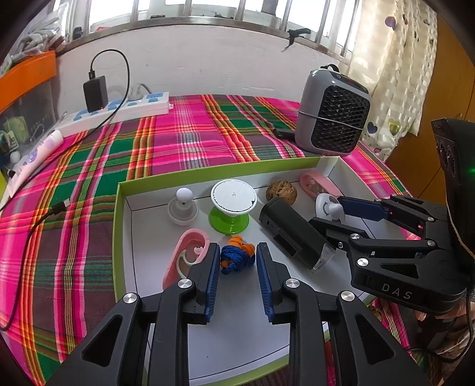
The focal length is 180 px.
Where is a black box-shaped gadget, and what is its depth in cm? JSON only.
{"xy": [294, 234], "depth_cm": 12.7}
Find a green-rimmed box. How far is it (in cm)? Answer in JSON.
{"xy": [207, 171], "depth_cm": 14.6}
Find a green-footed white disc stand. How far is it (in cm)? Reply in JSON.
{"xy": [233, 206], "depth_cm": 12.5}
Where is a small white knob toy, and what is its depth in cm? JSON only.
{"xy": [183, 206], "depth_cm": 13.3}
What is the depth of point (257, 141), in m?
0.250
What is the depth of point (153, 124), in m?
0.257
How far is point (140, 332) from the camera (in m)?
0.052
